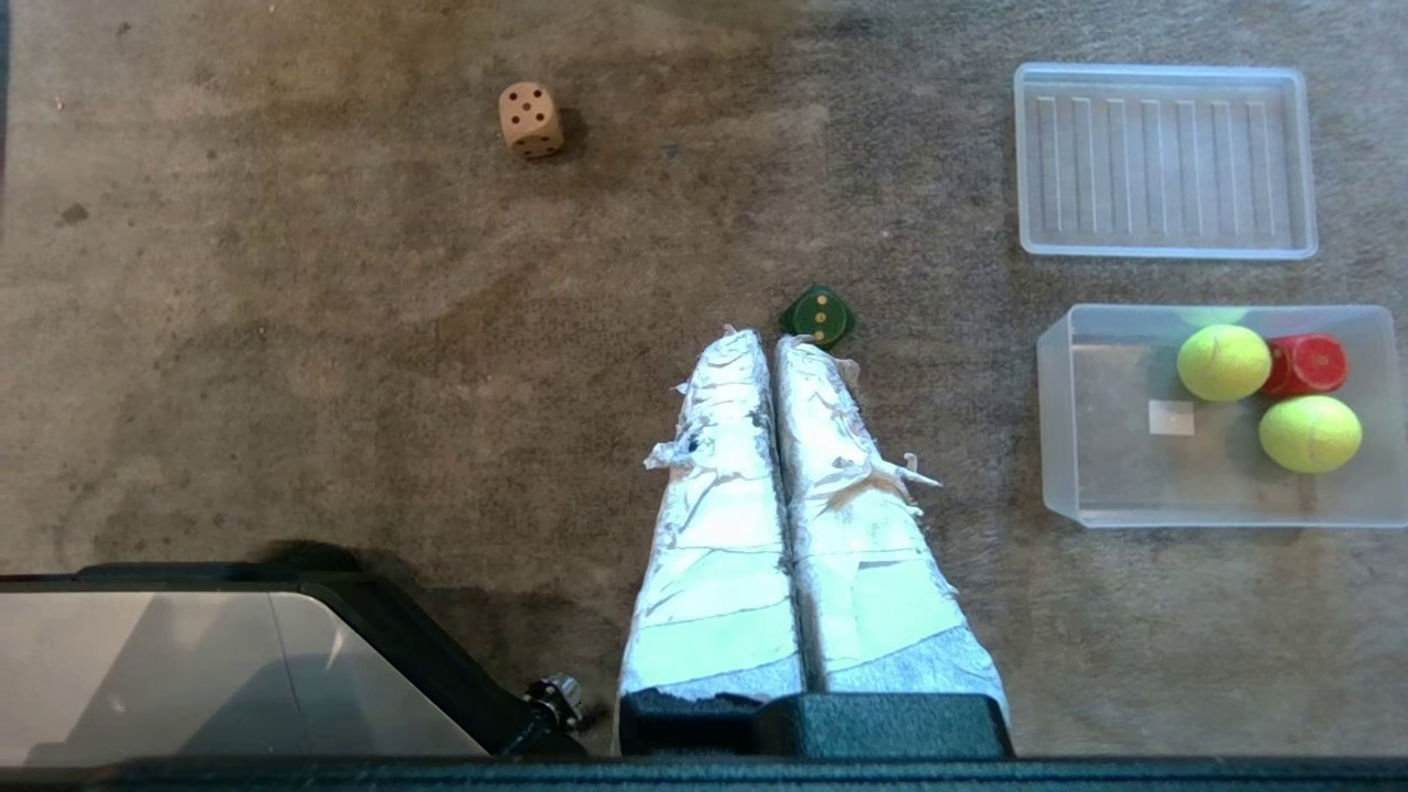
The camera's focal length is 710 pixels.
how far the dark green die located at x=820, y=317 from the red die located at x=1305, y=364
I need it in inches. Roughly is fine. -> 17 inches
